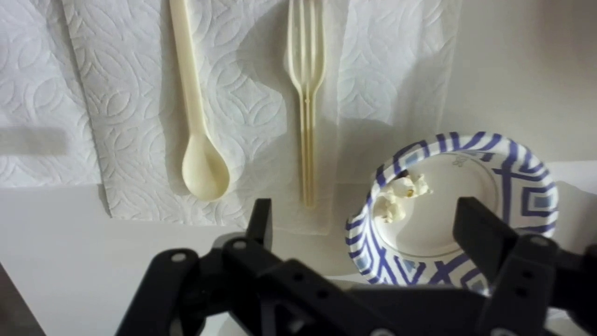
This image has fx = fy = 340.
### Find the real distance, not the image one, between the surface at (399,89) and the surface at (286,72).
7.9 cm.

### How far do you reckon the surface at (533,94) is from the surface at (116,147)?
30.3 cm.

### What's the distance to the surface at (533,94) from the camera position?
23.9 cm.

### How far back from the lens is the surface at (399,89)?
23.7 cm.

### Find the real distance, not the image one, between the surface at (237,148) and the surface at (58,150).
13.6 cm.

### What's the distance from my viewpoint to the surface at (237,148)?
25.8 cm.

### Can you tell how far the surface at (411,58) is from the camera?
22.8 cm.

